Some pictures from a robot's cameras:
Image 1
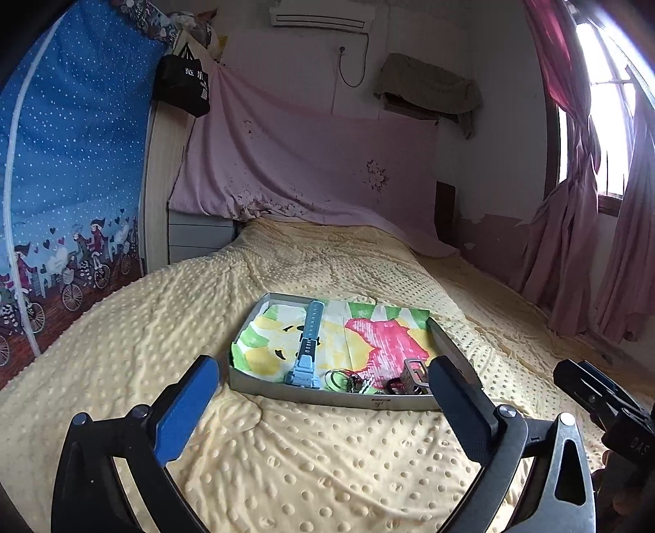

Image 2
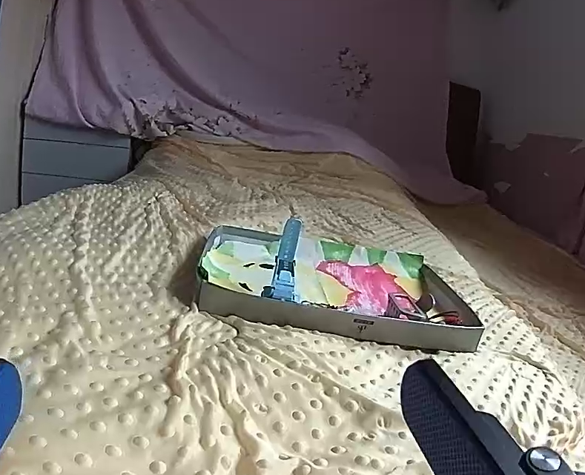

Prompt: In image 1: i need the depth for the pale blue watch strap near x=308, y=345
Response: 0.295 meters

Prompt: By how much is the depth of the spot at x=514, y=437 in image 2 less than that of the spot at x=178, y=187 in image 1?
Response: 0.835 meters

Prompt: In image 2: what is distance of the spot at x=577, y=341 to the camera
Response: 0.737 meters

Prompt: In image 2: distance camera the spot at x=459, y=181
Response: 1.802 meters

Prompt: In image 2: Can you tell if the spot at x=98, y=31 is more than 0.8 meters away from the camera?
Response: yes

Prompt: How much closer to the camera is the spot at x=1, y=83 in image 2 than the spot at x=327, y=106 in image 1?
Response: 0.246 meters

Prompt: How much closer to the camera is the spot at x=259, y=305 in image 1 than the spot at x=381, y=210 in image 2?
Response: 0.762 meters

